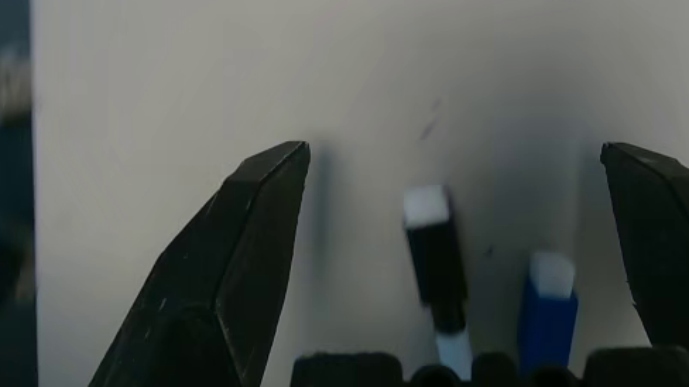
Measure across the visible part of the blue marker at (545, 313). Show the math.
Actual span ≈ 1.5 cm
Opposite edges: (520, 310), (575, 318)
Span in the image = sqrt((575 - 520)^2 + (318 - 310)^2) = 56 px
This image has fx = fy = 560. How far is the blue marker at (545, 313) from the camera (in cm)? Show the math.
Depth = focal length * actual span / span in the image = 560 * 1.5 / 56 = 15.0 cm
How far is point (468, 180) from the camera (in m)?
0.14
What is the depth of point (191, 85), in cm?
13.8
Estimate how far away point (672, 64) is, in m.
0.14
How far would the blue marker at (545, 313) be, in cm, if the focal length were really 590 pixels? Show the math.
Depth = focal length * actual span / span in the image = 590 * 1.5 / 56 = 15.8 cm
